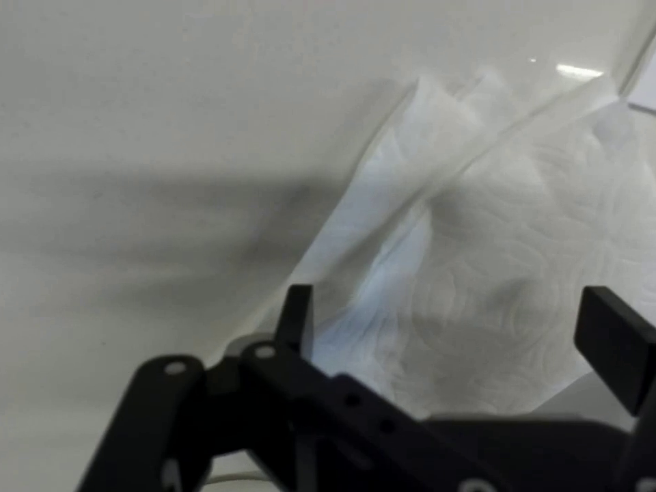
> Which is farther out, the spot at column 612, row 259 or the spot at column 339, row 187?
spot at column 612, row 259
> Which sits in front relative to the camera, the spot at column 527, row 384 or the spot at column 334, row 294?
spot at column 334, row 294
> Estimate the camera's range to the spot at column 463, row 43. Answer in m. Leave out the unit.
0.152
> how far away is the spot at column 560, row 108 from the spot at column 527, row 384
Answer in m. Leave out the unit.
0.120
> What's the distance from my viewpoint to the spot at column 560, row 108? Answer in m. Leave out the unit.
0.167
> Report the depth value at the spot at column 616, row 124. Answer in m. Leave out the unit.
0.172
